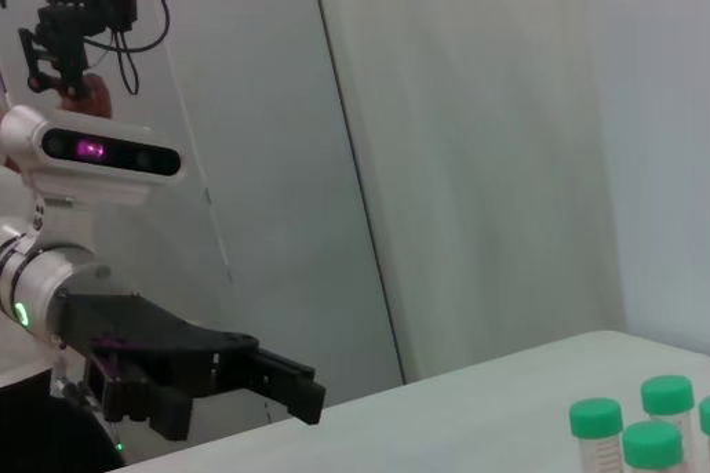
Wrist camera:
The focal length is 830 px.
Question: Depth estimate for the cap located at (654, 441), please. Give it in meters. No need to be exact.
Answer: 0.31 meters

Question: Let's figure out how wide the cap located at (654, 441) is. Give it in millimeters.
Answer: 21 millimeters

